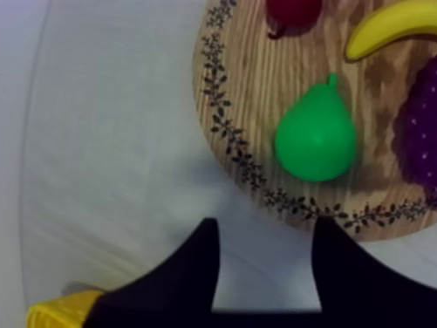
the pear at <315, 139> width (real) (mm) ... 68
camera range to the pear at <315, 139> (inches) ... 10.3
